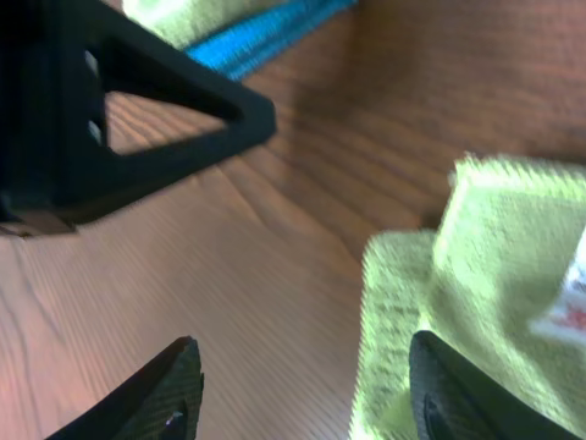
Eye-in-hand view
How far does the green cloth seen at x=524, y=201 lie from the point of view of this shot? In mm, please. 102 mm
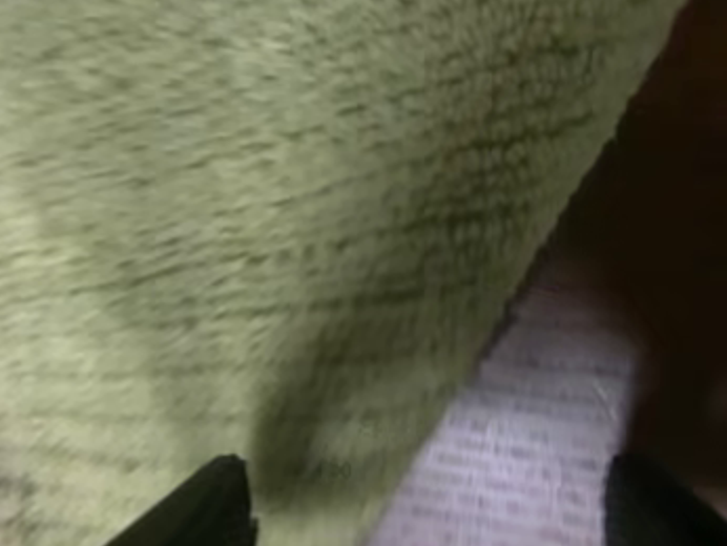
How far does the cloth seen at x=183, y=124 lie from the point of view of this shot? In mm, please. 109 mm
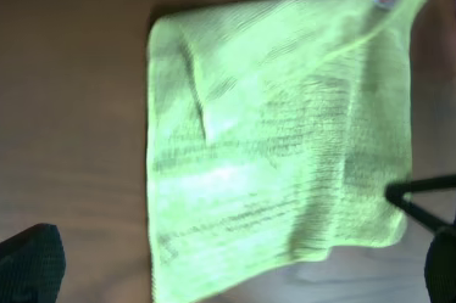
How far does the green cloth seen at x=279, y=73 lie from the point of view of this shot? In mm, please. 326 mm
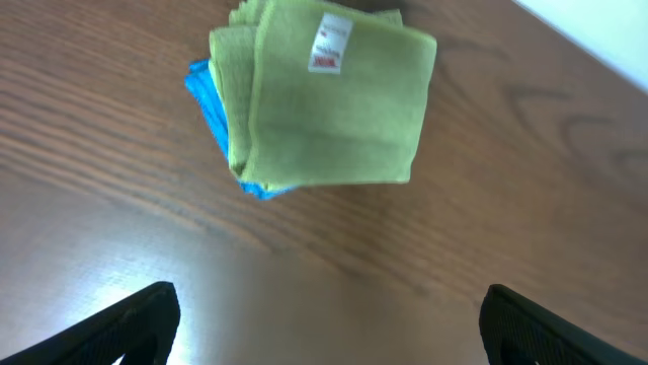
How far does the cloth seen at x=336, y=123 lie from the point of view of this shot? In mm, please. 231 mm
